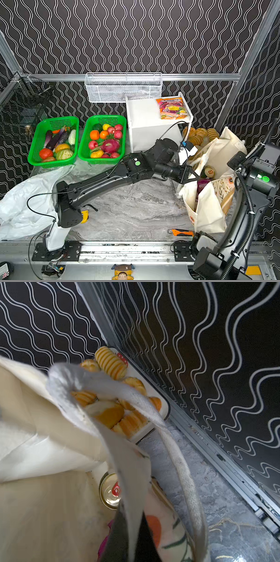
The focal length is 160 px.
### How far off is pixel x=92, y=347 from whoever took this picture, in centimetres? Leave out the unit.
57.9

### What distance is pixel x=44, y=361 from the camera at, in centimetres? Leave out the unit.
50.7

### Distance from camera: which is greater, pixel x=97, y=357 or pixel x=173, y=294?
pixel x=97, y=357

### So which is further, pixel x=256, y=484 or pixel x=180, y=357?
pixel x=256, y=484

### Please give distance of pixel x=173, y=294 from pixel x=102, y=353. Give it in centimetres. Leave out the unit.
38.1

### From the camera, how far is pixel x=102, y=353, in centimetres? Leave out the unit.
51.5

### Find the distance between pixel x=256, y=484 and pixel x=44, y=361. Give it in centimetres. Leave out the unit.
68.2

